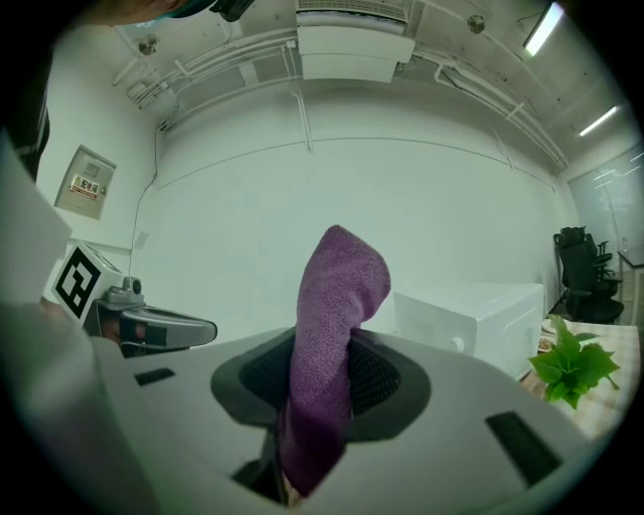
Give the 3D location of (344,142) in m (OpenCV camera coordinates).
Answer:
(0.175, -0.883, 1.015)

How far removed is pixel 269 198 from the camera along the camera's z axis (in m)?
0.97

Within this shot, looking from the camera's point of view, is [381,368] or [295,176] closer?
[381,368]

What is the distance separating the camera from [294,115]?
1.05 metres

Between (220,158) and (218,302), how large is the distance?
1172 mm

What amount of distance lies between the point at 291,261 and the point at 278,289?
0.625 feet

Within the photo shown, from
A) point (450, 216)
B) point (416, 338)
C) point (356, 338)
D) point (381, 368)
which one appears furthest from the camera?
point (450, 216)

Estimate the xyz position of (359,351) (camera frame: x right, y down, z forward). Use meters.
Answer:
(0.021, 0.052, 0.074)

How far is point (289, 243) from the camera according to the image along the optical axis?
93.1 cm

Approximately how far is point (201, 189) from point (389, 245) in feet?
4.95

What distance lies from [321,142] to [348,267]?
127.5 centimetres

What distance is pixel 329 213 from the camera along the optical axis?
94.9 centimetres

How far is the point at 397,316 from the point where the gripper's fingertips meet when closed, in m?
0.61

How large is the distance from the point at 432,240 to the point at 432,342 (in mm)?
828

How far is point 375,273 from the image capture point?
10.5 centimetres

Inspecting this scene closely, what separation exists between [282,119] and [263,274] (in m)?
1.33

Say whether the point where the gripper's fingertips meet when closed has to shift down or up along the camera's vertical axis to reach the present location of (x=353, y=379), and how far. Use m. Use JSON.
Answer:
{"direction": "down", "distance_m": 0.022}

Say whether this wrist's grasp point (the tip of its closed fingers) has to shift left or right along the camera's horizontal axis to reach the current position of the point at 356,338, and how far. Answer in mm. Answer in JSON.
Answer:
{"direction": "right", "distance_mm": 27}

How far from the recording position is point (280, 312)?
0.88 metres

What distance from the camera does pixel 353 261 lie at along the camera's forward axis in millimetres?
105

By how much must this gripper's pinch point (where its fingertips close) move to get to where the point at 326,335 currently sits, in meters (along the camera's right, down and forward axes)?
(0.009, -0.010, -0.029)

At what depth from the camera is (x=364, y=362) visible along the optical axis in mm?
68

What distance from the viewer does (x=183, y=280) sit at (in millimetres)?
917

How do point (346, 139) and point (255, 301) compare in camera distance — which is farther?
point (346, 139)

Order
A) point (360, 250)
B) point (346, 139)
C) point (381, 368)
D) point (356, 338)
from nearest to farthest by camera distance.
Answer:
point (381, 368), point (356, 338), point (360, 250), point (346, 139)

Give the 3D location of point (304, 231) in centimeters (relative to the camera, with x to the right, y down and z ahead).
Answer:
(-11.1, -15.0, 93.8)
